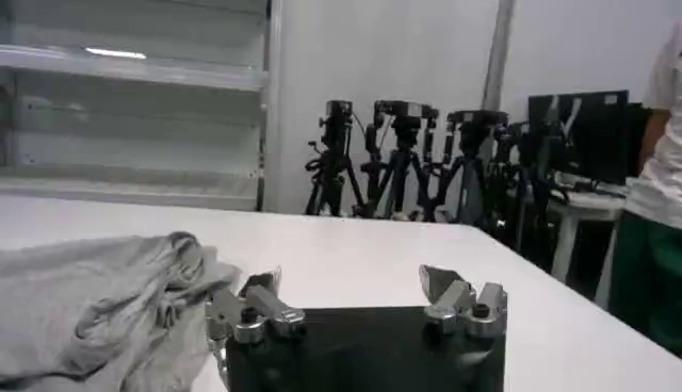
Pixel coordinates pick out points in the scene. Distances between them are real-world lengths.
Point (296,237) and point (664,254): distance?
They're about 31.1 inches apart.
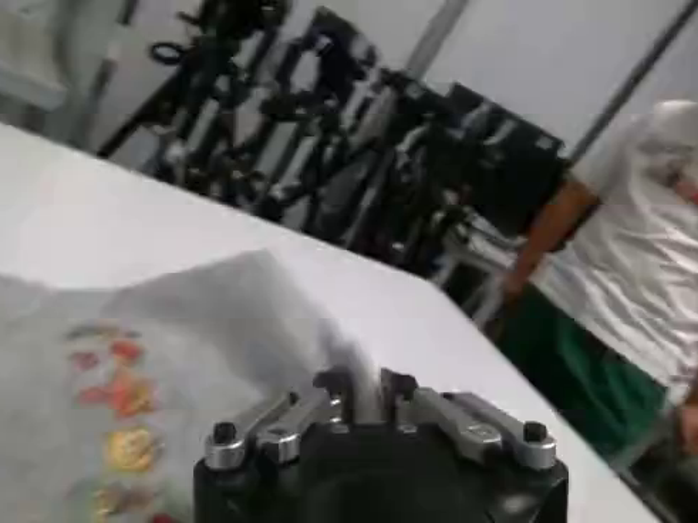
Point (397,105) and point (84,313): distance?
They're about 44.9 inches apart.
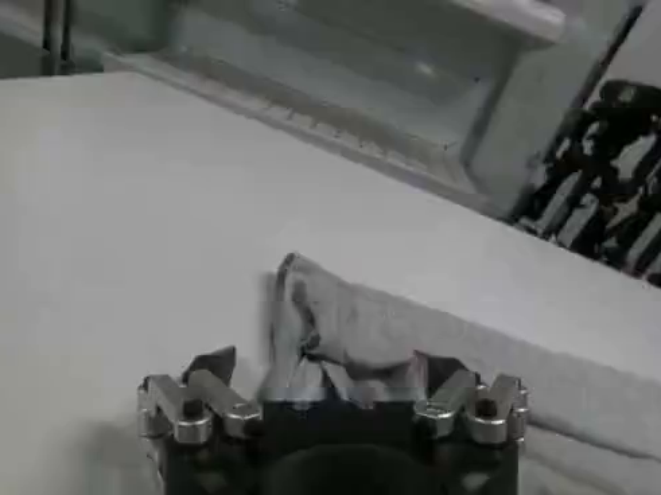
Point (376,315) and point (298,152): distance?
They're about 13.3 inches apart.
